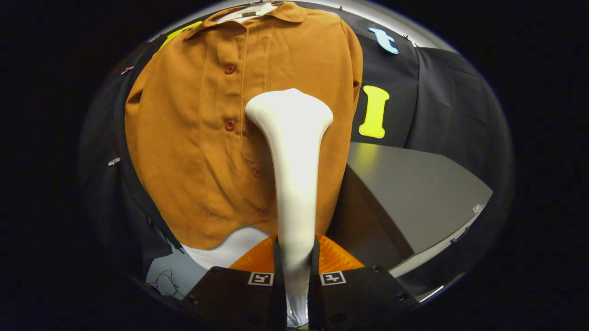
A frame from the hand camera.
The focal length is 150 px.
Of the pair the grey table at column 414, row 192 and the white garment steamer at column 292, row 170, the one farther out is the grey table.
The estimated depth of the spot at column 379, row 246 from the camera is 0.11 metres.
Between the spot at column 198, row 104 and the spot at column 418, row 211, the one that comes first in depth is the spot at column 418, row 211.
In camera coordinates, the orange-brown button shirt at column 193, row 138 has a depth of 0.17 metres.
